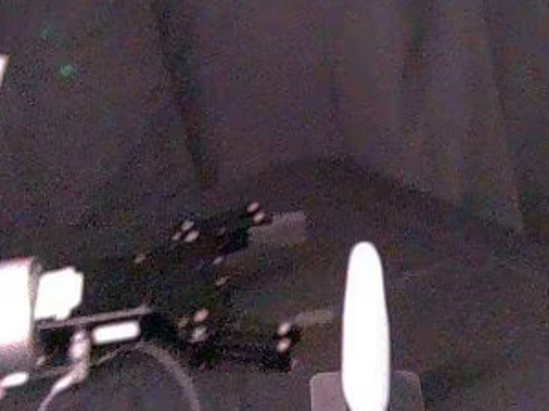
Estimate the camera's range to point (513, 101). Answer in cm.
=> 86.8 cm
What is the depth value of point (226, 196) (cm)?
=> 84.7 cm
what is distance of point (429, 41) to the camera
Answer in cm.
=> 85.1 cm
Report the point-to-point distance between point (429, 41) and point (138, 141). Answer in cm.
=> 36.6 cm
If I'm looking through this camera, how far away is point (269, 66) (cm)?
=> 84.8 cm
